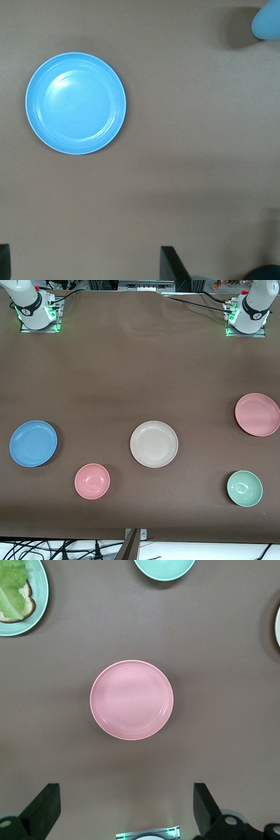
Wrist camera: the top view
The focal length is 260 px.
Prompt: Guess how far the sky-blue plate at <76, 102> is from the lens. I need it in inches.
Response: About 20.5 inches.

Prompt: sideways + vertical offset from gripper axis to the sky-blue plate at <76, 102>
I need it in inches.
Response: 1.7 inches left and 5.2 inches up.

